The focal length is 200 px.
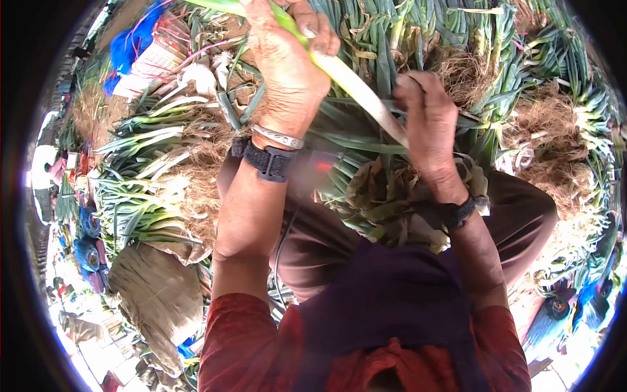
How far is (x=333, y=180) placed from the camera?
589mm

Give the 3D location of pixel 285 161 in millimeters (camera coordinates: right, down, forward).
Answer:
(-46, -35, 193)

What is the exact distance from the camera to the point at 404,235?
1.656 feet

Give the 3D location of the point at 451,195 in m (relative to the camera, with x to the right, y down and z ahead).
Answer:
(0.140, -0.002, 0.204)

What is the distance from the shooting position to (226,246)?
226mm

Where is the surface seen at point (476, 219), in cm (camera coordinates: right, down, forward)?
(18.9, 2.9, 21.2)

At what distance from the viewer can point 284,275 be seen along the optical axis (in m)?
0.33

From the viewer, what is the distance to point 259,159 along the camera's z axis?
0.19 meters

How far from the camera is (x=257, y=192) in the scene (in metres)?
0.20

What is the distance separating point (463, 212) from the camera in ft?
0.69

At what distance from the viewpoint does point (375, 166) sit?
0.53 m

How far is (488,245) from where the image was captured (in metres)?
0.21
